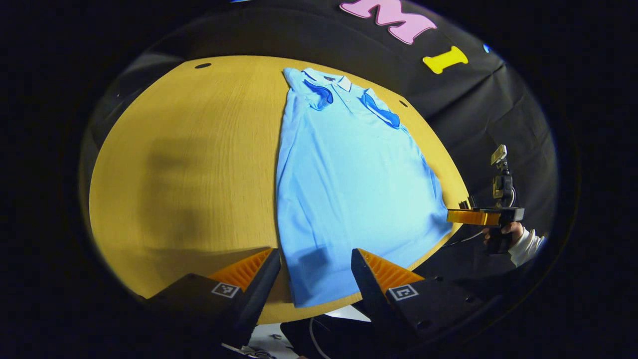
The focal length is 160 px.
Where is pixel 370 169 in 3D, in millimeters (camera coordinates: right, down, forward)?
(79, -25, 262)

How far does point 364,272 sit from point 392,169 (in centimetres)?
24.0

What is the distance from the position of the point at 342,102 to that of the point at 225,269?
40.5 centimetres

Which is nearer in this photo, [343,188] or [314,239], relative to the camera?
[314,239]

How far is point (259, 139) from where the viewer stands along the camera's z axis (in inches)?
7.98

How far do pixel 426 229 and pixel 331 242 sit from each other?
0.215 m

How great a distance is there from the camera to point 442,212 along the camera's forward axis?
30.8 centimetres

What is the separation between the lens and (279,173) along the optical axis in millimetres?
186

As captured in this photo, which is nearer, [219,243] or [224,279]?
[224,279]

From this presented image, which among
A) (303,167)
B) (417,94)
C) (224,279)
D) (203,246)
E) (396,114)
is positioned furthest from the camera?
(417,94)

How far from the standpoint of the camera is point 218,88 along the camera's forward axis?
8.63 inches

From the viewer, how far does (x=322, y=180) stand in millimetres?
210

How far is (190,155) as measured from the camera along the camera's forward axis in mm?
147

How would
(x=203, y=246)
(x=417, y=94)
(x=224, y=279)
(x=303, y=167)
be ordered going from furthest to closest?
(x=417, y=94) > (x=303, y=167) > (x=203, y=246) > (x=224, y=279)

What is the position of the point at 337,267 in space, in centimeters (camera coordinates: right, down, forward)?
(1.7, 10.9, 16.1)

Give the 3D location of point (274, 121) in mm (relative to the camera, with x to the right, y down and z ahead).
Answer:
(-76, -108, 229)

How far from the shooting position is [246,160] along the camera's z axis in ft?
0.590

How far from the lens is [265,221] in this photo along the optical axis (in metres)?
0.156

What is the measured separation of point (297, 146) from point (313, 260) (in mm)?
168

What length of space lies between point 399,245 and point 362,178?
134 millimetres

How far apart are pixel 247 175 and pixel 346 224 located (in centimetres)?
13.5

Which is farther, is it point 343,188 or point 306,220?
point 343,188

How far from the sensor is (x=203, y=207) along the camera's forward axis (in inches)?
5.21
